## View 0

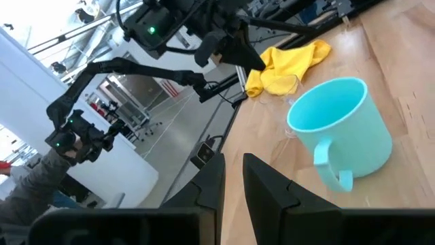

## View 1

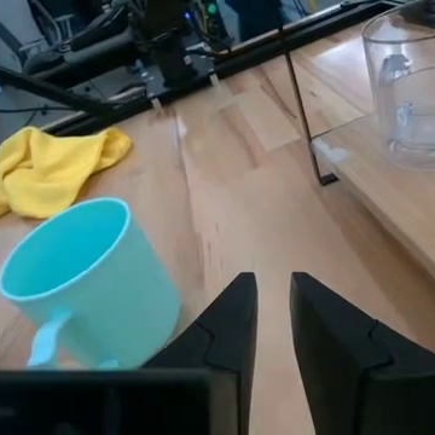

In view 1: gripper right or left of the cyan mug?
right
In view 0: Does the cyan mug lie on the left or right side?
right
